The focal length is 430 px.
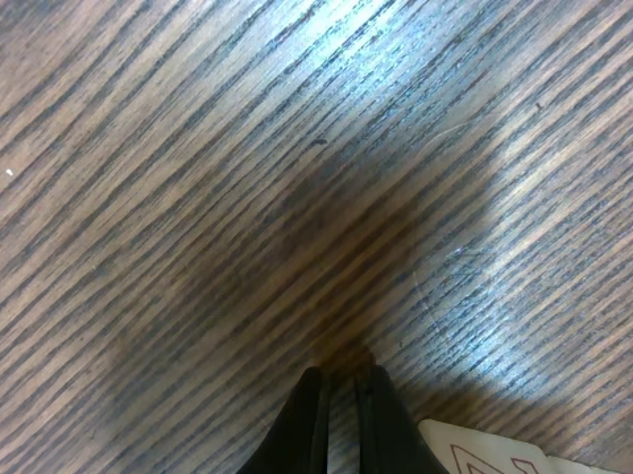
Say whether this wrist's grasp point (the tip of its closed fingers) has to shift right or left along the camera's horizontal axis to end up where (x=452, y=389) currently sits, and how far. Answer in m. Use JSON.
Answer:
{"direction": "right", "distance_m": 0.027}

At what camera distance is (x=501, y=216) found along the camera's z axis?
0.087 meters

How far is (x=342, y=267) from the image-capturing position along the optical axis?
92 mm

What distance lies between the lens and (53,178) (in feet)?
0.304

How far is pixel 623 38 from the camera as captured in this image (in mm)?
78

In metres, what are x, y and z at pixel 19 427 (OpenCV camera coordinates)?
(-0.071, 0.046, 0.106)

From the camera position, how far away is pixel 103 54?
8.7 centimetres

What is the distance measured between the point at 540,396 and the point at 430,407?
0.082 feet

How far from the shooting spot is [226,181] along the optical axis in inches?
3.54

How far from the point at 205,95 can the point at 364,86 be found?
1.25 inches

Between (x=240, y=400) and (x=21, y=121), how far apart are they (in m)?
0.076

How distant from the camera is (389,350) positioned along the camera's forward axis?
0.095 m

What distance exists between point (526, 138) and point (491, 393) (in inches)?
2.22

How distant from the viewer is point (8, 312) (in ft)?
0.328

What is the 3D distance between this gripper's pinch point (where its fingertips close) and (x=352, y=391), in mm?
5

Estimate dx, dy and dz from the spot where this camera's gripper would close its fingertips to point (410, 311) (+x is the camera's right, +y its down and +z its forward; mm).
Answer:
(16, -18, -3)

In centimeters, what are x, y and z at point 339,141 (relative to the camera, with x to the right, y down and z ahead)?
(0.5, -1.9, 8.6)

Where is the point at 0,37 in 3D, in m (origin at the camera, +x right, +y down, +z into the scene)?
(-0.062, -0.040, 0.088)

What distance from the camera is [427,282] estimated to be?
91mm

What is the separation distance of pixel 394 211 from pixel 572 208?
37 mm
